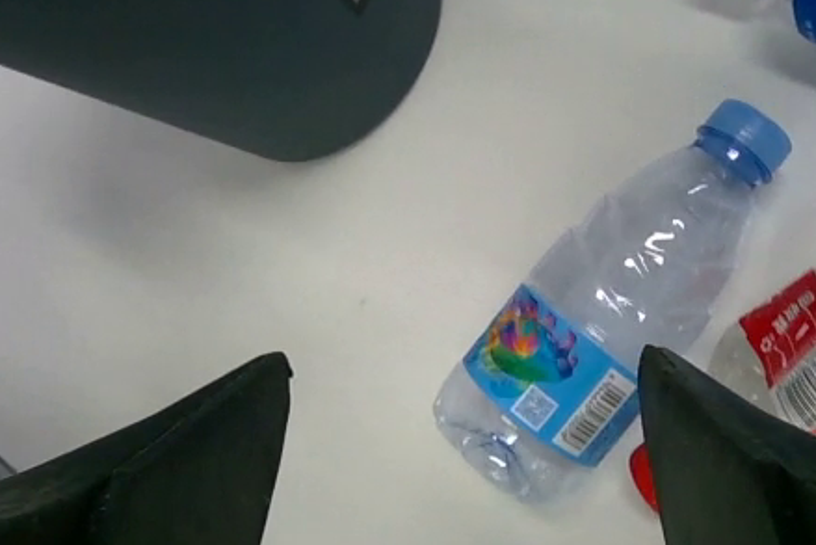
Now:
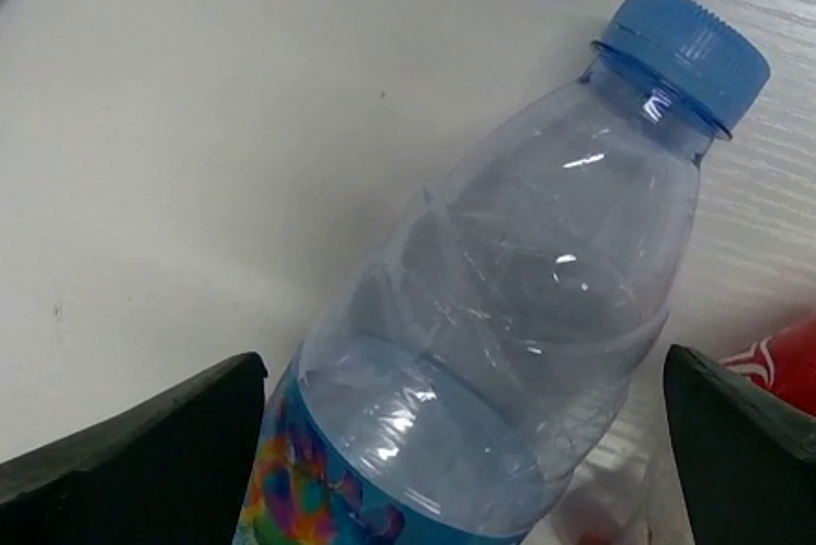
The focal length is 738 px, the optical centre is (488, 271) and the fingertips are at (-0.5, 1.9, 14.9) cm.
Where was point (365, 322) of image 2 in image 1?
[565, 251]
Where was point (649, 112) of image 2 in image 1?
[728, 158]
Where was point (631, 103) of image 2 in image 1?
[718, 154]
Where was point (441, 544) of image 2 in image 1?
[594, 359]
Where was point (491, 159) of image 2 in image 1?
[641, 179]
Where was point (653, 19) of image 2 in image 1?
[731, 115]
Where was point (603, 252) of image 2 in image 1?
[698, 227]
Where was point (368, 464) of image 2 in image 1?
[561, 310]
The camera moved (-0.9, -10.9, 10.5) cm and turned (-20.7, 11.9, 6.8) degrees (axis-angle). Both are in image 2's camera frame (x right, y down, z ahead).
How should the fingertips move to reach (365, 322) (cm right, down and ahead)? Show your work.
Same point in image 1: (565, 251)
Lens distortion: small
With the camera's turn undone = (565, 251) rotated by (20.7, -11.9, -6.8) degrees = (390, -32)
Shift in y = -32 - 322 = -354 px
Pixels from centre = -32 - 271 = -303 px
Depth = (focal length · move down - pixels from centre · move ahead) / shift = (738 · (-10.9) - (-303) · 10.5) / (-354) = (-8044.2 - (-3181.5)) / (-354) = -4862.7 / (-354) = 13.7 cm
Right of the camera = (x - centre x) · depth / focal length = (365 - 488) · 13.7 / 738 = -2.3 cm
Down from the camera = (y - centre y) · depth / focal length = (322 - 271) · 13.7 / 738 = 0.9 cm
Offset = (right, down, depth) - fingertips = (-2.3, 0.9, 13.7) - (-0.5, 1.9, 14.9) = (-1.8, -1.0, -1.2) cm
Between the fingers? maybe
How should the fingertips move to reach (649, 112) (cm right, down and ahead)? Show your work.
Same point in image 1: (728, 158)
Lens distortion: small
With the camera's turn undone = (728, 158) rotated by (20.7, -11.9, -6.8) degrees = (554, -155)
Shift in y = -155 - 112 = -267 px
Pixels from centre = -155 - 271 = -426 px
Depth = (focal length · move down - pixels from centre · move ahead) / shift = (738 · (-10.9) - (-426) · 10.5) / (-267) = (-8044.2 - (-4473)) / (-267) = -3571.2 / (-267) = 13.4 cm
Right of the camera = (x - centre x) · depth / focal length = (649 - 488) · 13.4 / 738 = 2.9 cm
Down from the camera = (y - centre y) · depth / focal length = (112 - 271) · 13.4 / 738 = -2.9 cm
Offset = (right, down, depth) - fingertips = (2.9, -2.9, 13.4) - (-0.5, 1.9, 14.9) = (3.4, -4.8, -1.5) cm
Between the fingers? no
